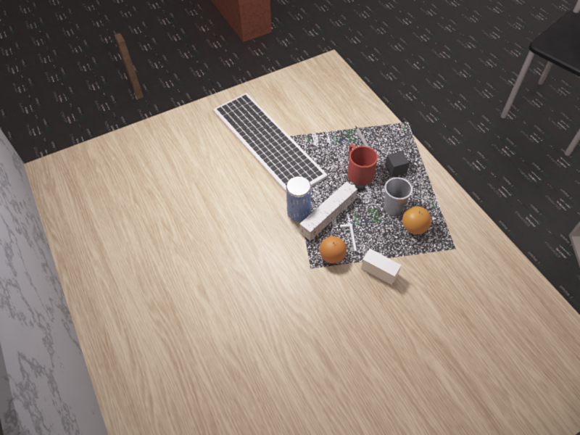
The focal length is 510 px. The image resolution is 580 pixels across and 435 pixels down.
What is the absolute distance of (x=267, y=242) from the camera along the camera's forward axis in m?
1.372

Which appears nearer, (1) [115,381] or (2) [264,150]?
(1) [115,381]

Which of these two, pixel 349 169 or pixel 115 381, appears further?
pixel 349 169

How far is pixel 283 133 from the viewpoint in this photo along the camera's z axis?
1.573 meters

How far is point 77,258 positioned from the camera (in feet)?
4.447

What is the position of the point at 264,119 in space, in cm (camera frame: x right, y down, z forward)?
(-7.9, -30.7, 160.6)

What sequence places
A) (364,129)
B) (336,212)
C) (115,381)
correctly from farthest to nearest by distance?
(364,129), (336,212), (115,381)

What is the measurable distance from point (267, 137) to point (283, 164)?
0.118 metres

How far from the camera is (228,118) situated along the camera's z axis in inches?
63.50

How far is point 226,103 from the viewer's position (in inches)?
65.21

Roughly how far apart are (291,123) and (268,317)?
65.8cm

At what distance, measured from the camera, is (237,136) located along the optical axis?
1.575m

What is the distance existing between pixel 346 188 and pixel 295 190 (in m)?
0.172

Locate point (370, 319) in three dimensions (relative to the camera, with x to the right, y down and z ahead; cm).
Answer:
(19.7, 24.8, 124.3)

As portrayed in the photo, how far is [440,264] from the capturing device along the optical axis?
1323 mm

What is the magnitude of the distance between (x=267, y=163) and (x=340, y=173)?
0.707ft

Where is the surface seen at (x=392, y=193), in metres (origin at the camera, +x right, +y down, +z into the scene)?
(0.284, -0.067, 1.412)

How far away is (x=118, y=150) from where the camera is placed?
156.9 centimetres

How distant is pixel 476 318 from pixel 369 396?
1.088ft

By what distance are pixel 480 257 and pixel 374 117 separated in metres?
0.564

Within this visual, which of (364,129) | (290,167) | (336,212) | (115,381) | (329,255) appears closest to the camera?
(115,381)

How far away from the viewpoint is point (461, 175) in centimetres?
256.2

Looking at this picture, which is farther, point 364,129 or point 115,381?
point 364,129
